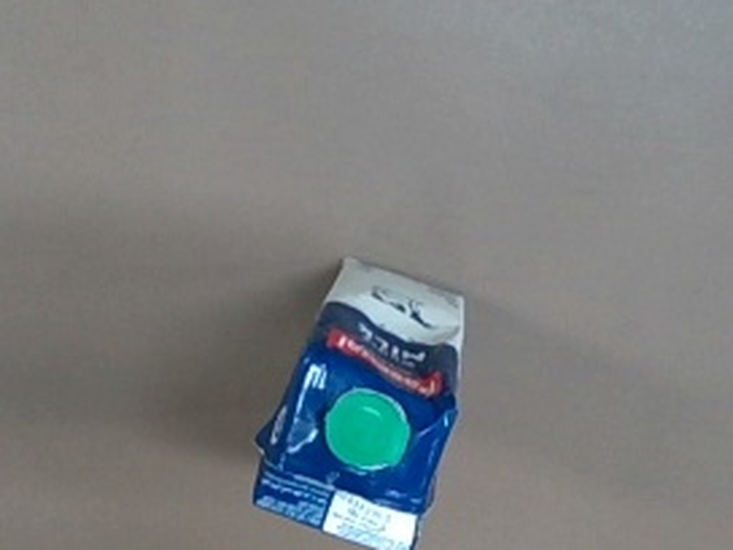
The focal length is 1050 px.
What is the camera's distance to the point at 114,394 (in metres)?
0.644

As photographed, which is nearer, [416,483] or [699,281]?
[416,483]

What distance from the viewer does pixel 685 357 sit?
24.61 inches

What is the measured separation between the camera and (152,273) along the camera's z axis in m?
0.630

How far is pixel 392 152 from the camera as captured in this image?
0.611 meters

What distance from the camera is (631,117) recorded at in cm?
60.2

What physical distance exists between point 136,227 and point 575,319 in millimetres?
268

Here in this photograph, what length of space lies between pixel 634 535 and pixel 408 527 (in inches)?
10.41

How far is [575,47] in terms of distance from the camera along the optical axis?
59.6cm

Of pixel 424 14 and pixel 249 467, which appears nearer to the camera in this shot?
pixel 424 14

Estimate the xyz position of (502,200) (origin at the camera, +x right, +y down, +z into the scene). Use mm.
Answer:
(79, -43, 614)

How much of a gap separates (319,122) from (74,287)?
0.180 meters

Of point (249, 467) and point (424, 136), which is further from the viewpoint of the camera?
point (249, 467)

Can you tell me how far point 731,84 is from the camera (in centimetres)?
59.6

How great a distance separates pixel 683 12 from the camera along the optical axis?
0.591 meters

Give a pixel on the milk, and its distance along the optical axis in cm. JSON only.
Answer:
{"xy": [362, 419], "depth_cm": 42.7}

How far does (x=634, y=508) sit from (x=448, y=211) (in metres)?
0.219

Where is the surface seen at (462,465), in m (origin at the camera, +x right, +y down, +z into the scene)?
(0.059, 0.118, 0.643)
